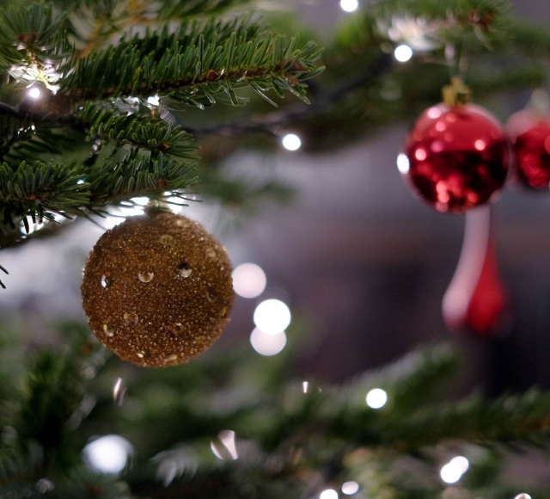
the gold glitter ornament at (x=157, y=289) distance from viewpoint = 29.3 cm
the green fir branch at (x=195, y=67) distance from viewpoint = 27.8 cm
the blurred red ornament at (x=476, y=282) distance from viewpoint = 52.5 cm
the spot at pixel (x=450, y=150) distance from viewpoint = 37.5 cm
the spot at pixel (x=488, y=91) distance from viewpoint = 48.3 cm
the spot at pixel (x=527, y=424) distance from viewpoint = 38.8 cm
